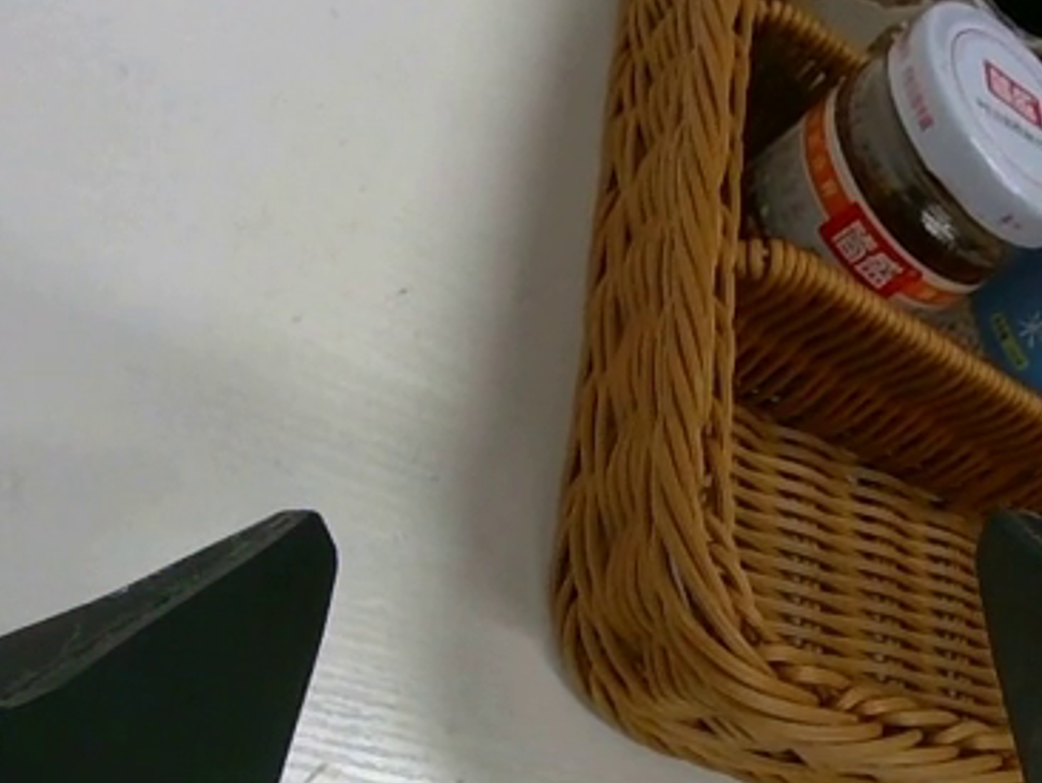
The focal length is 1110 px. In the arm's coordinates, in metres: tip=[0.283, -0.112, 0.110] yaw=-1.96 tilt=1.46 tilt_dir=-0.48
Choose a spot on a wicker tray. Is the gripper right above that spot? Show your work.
Wicker tray: pixel (792, 462)
Going straight down, the gripper lands at: (353, 712)
Error right in the picture ≈ 0.106 m
Error up in the picture ≈ 0.084 m
Picture right, in the arm's axes = (cos(yaw), sin(yaw)) = (cos(-1.96), sin(-1.96)) = (-0.379, -0.925)
Picture up, in the arm's axes = (-sin(yaw), cos(yaw)) = (0.925, -0.379)
Move = error right · picture right + error up · picture up = 0.106 · (-0.379, -0.925) + 0.084 · (0.925, -0.379) = (0.038, -0.130) m
New position = tip + move = (0.283, -0.112) + (0.038, -0.130) = (0.321, -0.242) m
Distance to move = √(0.038² + (-0.130)²) = 0.135 m
Lined up (within 0.02 m)? 0.135 ≥ 0.02, so no
